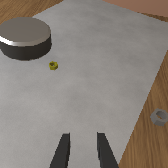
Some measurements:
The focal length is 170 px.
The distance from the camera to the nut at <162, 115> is 22 cm.
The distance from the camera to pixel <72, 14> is 39 cm.
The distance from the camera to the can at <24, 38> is 25 cm.
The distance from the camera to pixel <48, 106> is 21 cm.
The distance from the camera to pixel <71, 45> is 31 cm.
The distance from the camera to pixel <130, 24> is 39 cm.
